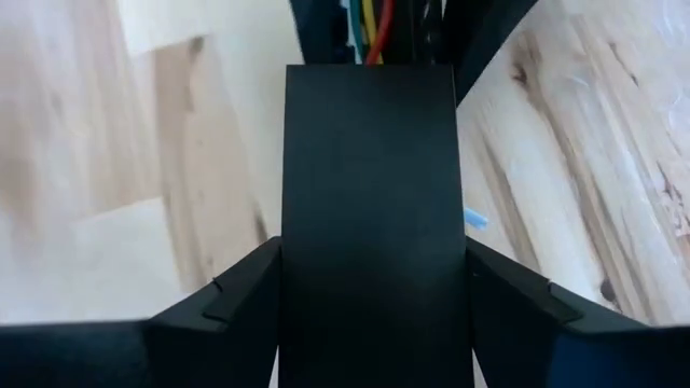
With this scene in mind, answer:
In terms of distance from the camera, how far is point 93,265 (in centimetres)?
15.9

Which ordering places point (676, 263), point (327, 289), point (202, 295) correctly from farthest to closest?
point (676, 263) > point (327, 289) > point (202, 295)

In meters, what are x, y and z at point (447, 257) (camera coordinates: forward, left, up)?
(0.087, -0.026, -0.016)

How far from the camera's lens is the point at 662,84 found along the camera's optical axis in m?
0.16

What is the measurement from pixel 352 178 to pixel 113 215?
0.13m

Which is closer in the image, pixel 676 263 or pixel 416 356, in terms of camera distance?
pixel 416 356

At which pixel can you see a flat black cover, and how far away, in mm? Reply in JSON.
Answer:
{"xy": [371, 205], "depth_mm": 90}

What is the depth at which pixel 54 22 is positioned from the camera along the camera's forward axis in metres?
0.18

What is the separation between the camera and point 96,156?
0.543 feet

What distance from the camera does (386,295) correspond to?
0.09m

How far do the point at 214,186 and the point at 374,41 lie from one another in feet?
0.32

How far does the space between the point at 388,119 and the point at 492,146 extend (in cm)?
8.7

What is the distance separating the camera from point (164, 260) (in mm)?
158

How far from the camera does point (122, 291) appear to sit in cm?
15.7

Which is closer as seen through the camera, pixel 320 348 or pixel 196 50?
pixel 320 348

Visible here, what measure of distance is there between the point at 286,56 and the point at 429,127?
0.10m

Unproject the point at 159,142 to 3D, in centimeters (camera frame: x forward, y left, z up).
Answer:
(16.6, 8.8, 2.3)

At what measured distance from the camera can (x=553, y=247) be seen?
0.503ft
